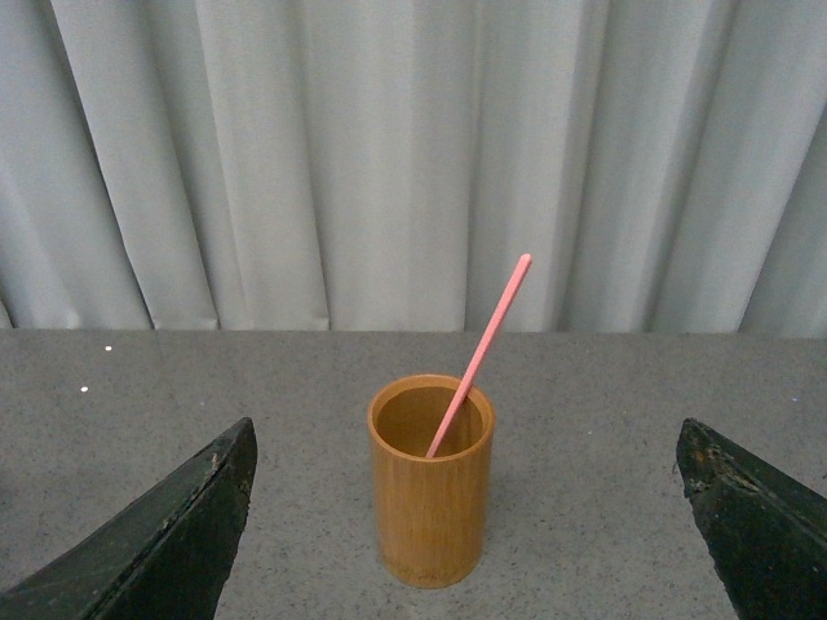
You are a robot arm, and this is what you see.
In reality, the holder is 2.8 inches wide.
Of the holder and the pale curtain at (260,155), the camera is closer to the holder.
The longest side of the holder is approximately 5.7 inches.
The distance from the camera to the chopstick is 13.2 inches.
